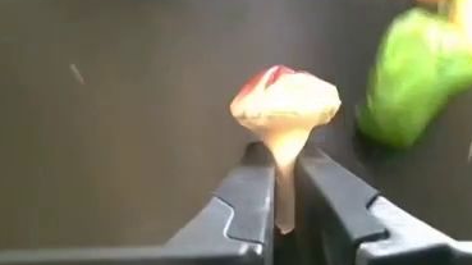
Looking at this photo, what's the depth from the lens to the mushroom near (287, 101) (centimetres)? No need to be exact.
~10 centimetres
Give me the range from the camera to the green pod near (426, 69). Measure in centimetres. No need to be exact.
~11 centimetres
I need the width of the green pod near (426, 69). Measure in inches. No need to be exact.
~1 inch
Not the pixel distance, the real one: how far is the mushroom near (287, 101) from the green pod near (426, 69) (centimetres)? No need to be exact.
~4 centimetres
